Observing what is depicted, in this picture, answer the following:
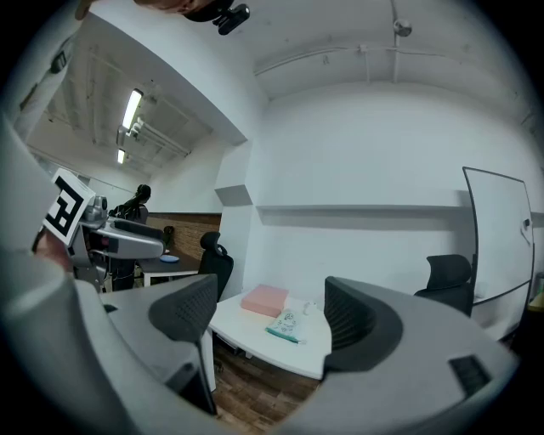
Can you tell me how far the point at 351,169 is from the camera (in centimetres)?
85.2

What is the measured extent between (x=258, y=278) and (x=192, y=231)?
1397 millimetres

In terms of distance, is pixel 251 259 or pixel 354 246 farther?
pixel 251 259

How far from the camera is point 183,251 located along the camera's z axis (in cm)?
189.5

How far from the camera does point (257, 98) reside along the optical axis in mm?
1310

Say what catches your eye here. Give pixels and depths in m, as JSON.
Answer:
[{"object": "pouch", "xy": [286, 324], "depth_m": 0.511}, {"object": "pink box", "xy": [265, 300], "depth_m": 0.702}]

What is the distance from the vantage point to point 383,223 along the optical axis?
80.3cm

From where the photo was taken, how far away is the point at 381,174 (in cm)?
74.2

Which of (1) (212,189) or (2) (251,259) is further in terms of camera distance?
(1) (212,189)

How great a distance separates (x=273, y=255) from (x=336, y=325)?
1.135 m

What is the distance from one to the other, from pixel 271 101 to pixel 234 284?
7.660 feet

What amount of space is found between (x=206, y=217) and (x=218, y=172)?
80.4 cm

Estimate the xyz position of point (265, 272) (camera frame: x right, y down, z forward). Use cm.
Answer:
(-5.7, 55.1, 114.0)

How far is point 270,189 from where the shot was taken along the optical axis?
113.2 centimetres

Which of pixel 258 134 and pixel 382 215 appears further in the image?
pixel 258 134

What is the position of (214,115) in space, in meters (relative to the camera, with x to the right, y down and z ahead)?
(-0.504, -0.865, 0.914)

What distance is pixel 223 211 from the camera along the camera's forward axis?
52.25 inches

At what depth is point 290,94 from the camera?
1.380m
